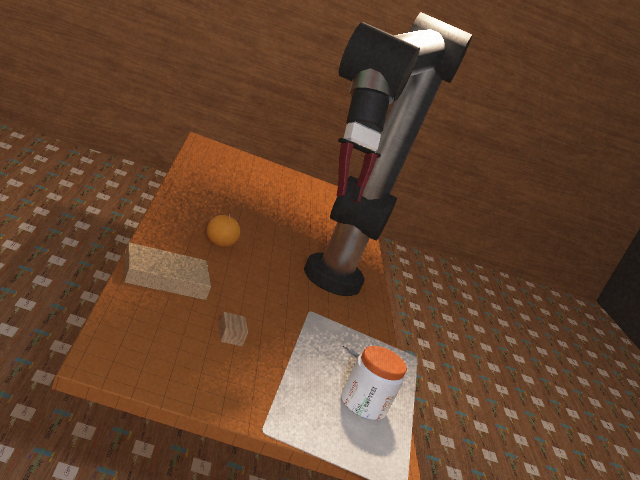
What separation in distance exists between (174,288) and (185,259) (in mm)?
92

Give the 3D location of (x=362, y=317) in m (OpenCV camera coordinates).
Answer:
(0.094, 0.171, 1.734)

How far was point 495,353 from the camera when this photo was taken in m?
3.526

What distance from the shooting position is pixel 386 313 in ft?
5.897

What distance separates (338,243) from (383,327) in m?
0.213

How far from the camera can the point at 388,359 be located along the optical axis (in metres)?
1.383

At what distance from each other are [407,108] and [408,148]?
91 mm

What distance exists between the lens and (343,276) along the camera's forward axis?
5.902ft

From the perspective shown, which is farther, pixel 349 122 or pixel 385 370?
pixel 349 122

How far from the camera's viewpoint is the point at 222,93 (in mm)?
3820

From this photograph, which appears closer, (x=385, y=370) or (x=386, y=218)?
(x=385, y=370)

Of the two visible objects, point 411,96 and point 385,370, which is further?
point 411,96

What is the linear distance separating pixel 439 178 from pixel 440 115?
350 mm

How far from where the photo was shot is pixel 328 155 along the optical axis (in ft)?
13.272

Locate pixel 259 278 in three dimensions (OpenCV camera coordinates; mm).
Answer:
(-132, 84, 1712)

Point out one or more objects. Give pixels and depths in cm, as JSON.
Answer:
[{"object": "block", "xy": [233, 329], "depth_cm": 142.4}]

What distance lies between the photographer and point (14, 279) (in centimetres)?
262.0

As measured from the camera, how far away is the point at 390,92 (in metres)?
1.436
